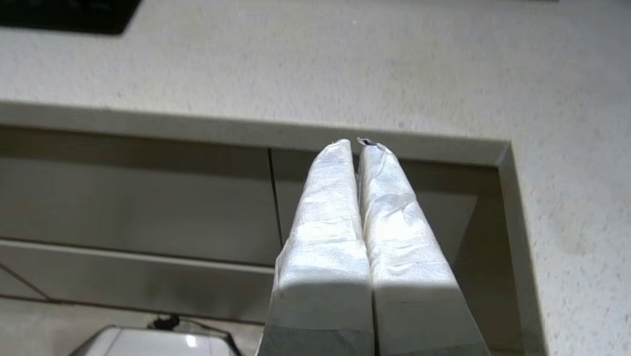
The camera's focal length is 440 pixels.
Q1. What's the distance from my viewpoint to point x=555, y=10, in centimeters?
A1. Relative to the camera, point x=555, y=10 sits at a depth of 47.7 centimeters.

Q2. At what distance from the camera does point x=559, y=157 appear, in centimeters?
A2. In this image, the depth of point x=559, y=157 is roughly 37.7 centimeters.

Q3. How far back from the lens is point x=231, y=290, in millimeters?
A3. The range from the camera to point x=231, y=290 is 833 millimeters.

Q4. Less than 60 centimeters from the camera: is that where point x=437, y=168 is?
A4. yes

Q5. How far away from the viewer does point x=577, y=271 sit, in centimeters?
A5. The camera is separated from point x=577, y=271 by 32.2 centimeters.

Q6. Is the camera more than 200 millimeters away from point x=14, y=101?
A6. yes

